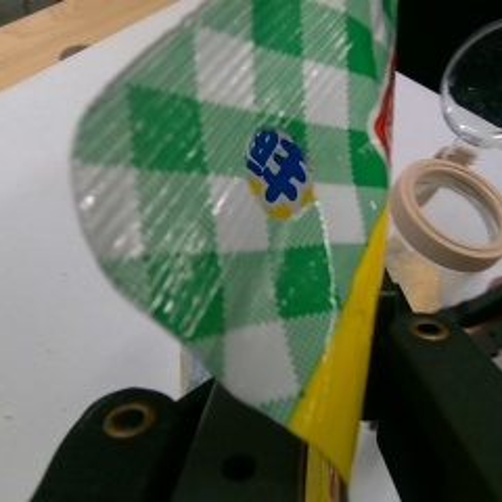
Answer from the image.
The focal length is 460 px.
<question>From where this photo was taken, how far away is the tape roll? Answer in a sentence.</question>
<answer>The camera is 30.0 centimetres from the tape roll.</answer>
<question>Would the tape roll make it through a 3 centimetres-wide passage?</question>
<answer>No.</answer>
